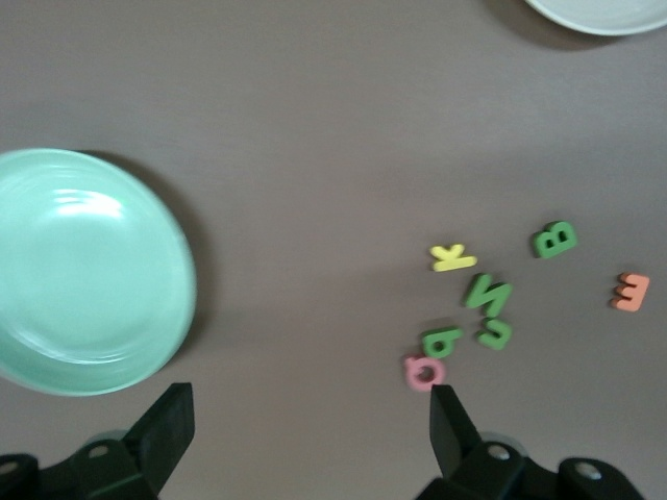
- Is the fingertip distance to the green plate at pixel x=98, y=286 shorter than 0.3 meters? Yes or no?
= yes
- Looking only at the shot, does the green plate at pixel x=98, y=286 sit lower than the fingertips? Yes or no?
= no
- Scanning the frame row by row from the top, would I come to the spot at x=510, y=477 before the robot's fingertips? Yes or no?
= no
